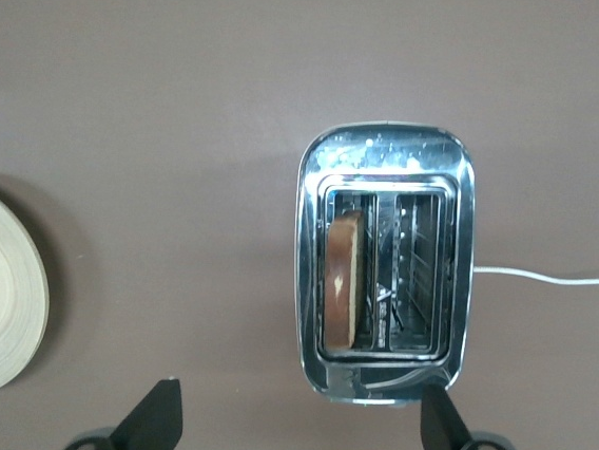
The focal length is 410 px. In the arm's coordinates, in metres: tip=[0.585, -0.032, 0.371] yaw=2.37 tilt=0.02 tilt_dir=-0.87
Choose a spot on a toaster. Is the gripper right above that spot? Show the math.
Toaster: pixel (386, 200)
Spot straight below the gripper: (321, 301)
Gap right in the image ≈ 0.053 m
Gap up in the image ≈ 0.074 m
Image right, in the arm's axes = (cos(yaw), sin(yaw)) = (cos(2.37), sin(2.37)) = (-0.717, 0.697)
Image up, in the arm's axes = (-sin(yaw), cos(yaw)) = (-0.697, -0.717)
Move = gap right × image right + gap up × image up = 0.053 × (-0.717, 0.697) + 0.074 × (-0.697, -0.717) = (-0.090, -0.016) m
New position = tip + move = (0.585, -0.032) + (-0.090, -0.016) = (0.495, -0.048) m
Distance to move = √((-0.090)² + (-0.016)²) = 0.091 m
Lined up (within 0.02 m)? 0.091 ≥ 0.02, so no
